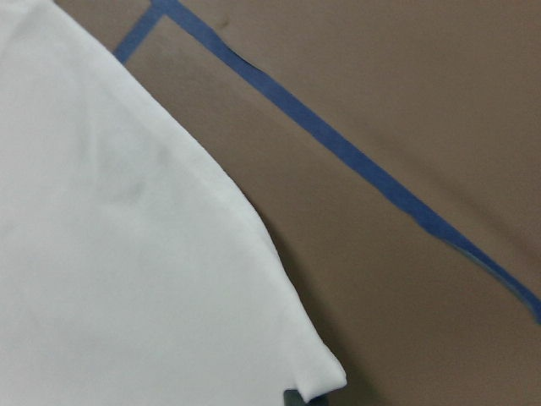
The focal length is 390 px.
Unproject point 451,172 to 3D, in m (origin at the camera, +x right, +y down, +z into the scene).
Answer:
(0.088, -0.014, 0.191)

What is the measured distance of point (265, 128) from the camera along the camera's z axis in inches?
8.11

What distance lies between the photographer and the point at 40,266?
216 mm

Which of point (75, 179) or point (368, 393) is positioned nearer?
point (368, 393)

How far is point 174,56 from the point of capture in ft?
0.708

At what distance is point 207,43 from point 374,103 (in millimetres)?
95

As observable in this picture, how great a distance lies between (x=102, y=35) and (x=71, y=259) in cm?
12.8

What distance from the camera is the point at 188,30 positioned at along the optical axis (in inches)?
8.47

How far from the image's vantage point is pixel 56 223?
0.216 meters

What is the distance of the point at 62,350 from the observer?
21.5cm

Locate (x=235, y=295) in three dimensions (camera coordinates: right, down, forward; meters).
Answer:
(-0.018, 0.047, 0.194)

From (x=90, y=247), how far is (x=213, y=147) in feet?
0.283

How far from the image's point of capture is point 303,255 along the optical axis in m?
0.200

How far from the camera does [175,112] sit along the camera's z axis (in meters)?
0.214

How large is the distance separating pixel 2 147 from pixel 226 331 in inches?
6.52

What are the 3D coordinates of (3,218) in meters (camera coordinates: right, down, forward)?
(-0.152, 0.010, 0.221)

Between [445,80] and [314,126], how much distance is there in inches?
2.66

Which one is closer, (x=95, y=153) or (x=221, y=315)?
(x=221, y=315)

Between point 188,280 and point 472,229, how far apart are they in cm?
14.3

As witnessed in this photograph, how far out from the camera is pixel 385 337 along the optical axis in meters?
0.192
